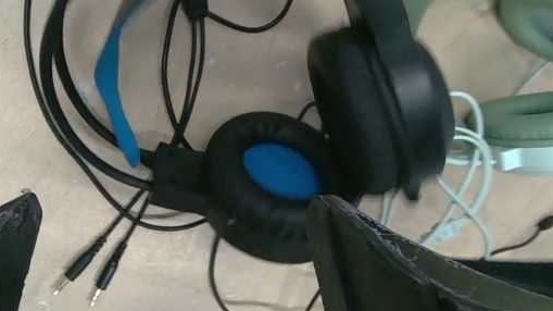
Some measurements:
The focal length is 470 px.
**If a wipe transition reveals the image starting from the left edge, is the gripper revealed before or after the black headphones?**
before

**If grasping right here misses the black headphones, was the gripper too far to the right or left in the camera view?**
left

